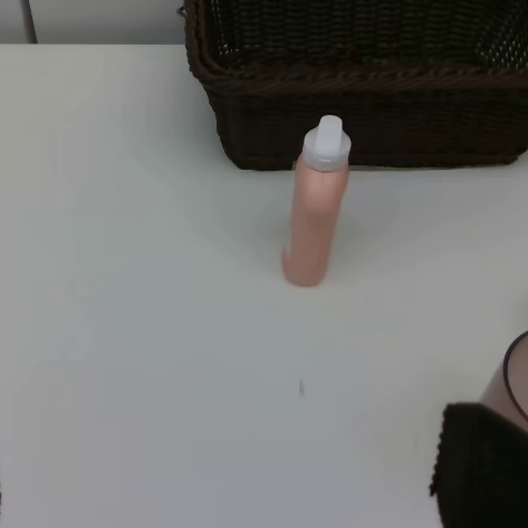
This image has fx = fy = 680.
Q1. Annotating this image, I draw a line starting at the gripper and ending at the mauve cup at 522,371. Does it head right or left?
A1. right

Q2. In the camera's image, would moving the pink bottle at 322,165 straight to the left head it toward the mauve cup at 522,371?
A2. no

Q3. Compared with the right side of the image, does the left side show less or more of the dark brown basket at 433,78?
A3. less

